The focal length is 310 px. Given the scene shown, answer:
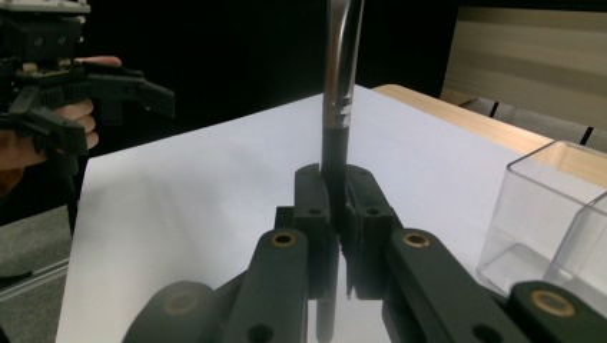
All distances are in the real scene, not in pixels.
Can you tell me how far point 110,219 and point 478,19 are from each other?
1.622 m

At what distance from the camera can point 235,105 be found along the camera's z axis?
86.2 cm

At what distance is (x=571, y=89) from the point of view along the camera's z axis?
1.196m

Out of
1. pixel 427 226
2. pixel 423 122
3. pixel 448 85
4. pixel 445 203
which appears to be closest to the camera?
pixel 427 226

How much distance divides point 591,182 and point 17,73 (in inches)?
16.71

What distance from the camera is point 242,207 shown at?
1.136 feet

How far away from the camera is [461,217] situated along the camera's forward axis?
0.298 meters

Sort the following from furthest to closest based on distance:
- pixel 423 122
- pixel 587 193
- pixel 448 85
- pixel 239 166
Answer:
pixel 448 85 → pixel 423 122 → pixel 239 166 → pixel 587 193

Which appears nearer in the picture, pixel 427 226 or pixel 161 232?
pixel 427 226

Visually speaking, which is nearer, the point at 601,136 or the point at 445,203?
the point at 445,203

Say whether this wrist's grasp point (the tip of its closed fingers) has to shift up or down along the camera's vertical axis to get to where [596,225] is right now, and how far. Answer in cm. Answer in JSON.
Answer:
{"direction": "down", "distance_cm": 2.2}

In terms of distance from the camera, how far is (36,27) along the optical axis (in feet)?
0.817

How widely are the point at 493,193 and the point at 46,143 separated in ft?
1.287

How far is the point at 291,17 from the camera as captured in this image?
836 millimetres

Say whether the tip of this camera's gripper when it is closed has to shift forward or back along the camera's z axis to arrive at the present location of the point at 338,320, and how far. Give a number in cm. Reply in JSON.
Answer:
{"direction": "forward", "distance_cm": 11.4}

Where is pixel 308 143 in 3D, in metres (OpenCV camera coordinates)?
(0.008, -0.038, 0.450)

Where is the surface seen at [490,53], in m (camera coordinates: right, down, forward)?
(0.856, -0.534, 1.409)

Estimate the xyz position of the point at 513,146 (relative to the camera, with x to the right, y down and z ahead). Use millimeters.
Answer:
(289, -32, 423)

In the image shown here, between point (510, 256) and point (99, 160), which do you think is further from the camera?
point (99, 160)

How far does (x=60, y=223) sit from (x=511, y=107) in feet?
8.273

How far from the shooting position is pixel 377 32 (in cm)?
103.0

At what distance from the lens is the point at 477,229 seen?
28.4 cm

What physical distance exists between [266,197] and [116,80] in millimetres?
189

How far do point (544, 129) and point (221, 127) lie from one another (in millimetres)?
1870

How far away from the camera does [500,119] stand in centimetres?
182.8

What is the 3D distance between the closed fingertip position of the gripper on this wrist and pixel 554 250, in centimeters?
16.3

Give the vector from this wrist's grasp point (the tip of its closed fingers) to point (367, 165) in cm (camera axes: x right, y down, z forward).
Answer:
(7.2, -1.3, 27.7)
